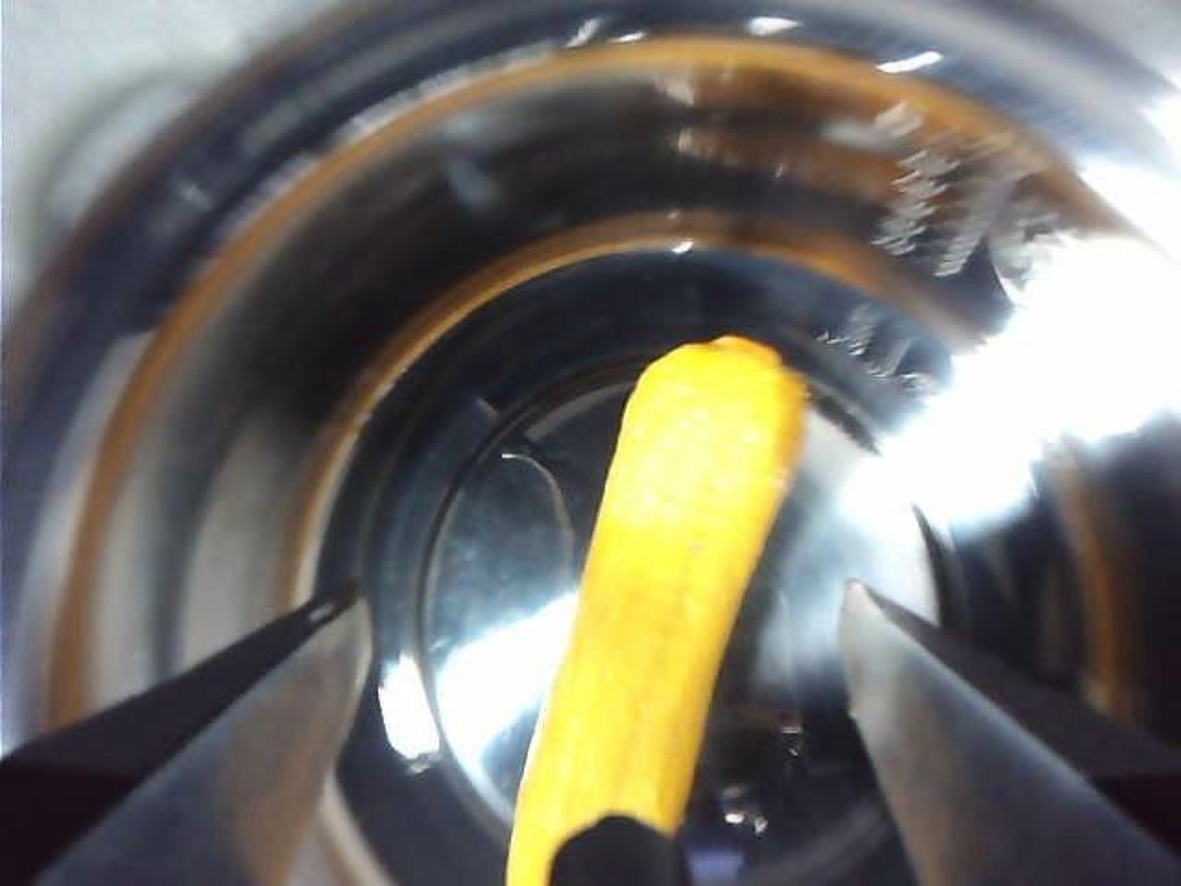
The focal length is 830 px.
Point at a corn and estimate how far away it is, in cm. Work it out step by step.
Location: (672, 591)
Edge pixels: (578, 599), (729, 639)
Size in pixels = sqrt((729 - 578)^2 + (639 - 599)^2) = 156 px
Physical size: about 3.1 cm
Depth = focal length * physical size / size in pixels = 830 * 3.1 / 156 = 16.5 cm
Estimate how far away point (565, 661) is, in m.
0.169
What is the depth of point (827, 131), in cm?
15.8
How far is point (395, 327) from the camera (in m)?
0.202
